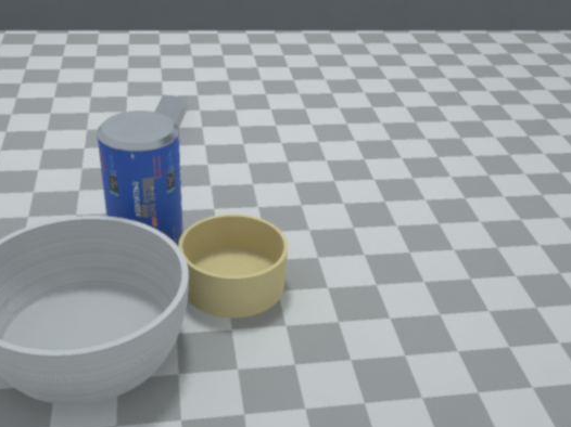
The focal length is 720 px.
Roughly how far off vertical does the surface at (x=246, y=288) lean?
2°
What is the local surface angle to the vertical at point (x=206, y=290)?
2°
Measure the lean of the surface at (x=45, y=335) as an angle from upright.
90°
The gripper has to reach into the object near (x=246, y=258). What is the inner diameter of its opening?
3 inches
